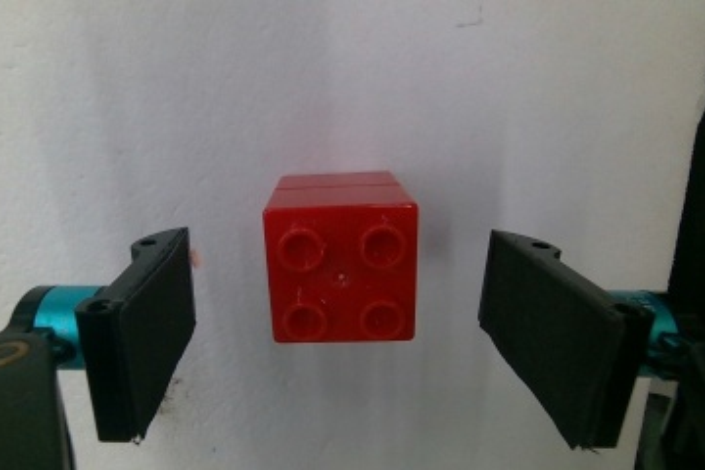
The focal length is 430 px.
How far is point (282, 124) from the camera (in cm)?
11.9
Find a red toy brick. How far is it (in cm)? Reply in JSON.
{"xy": [341, 259], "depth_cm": 8.4}
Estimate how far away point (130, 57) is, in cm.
11.7
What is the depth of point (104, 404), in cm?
7.0
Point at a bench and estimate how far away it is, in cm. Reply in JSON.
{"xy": [292, 89], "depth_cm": 11.7}
